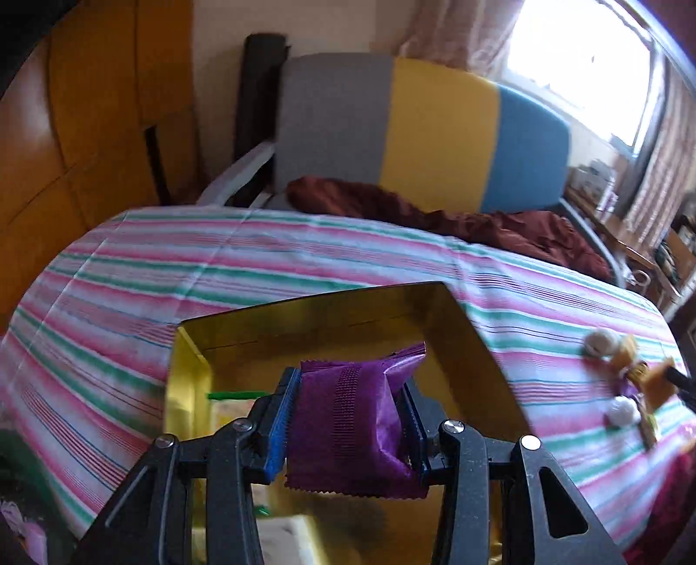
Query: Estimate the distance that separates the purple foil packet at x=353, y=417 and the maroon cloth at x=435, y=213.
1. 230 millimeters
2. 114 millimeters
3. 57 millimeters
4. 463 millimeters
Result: 4
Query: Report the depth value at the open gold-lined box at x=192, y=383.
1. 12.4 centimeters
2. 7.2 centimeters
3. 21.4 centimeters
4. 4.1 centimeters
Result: 3
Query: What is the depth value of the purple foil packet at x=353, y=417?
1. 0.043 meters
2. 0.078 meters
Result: 2
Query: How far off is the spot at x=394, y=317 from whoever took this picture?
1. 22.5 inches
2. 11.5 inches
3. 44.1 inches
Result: 2
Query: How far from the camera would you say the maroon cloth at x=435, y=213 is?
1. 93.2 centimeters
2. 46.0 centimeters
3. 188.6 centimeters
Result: 2
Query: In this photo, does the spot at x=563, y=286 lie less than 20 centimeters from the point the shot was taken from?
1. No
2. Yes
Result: 1
